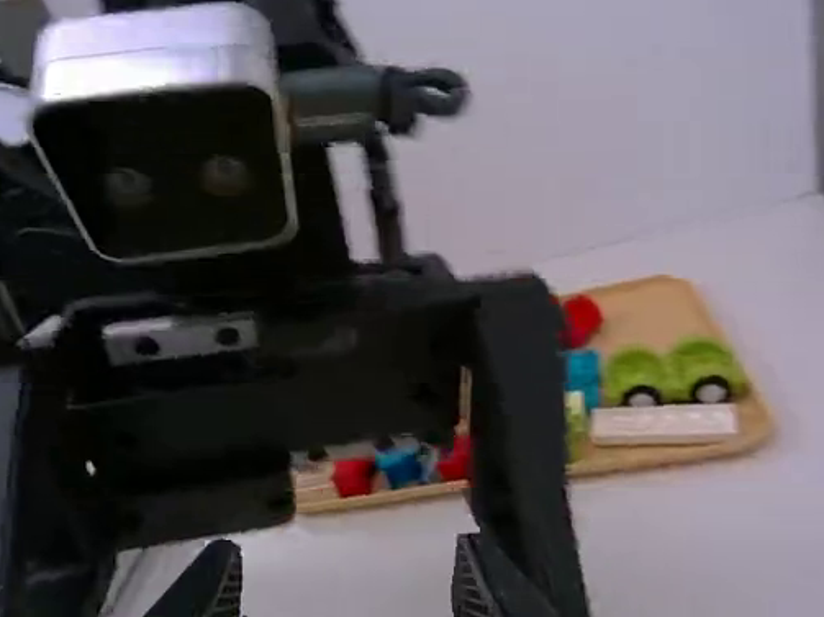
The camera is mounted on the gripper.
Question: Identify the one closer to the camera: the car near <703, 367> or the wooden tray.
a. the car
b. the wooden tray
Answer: a

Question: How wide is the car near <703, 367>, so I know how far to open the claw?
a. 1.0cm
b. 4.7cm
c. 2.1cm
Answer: b

